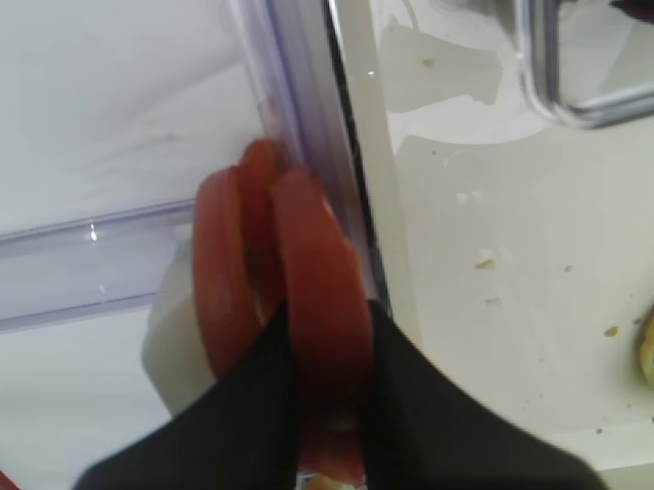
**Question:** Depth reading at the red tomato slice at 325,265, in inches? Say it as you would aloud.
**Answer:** Four inches.

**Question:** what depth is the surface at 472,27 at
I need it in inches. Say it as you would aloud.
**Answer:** Five inches.

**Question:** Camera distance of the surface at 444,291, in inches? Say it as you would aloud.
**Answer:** Six inches.

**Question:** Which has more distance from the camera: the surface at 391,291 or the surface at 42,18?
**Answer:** The surface at 391,291.

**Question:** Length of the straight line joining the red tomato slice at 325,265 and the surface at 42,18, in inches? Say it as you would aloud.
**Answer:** Four inches.

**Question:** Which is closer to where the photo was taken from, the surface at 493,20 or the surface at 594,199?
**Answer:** The surface at 493,20.

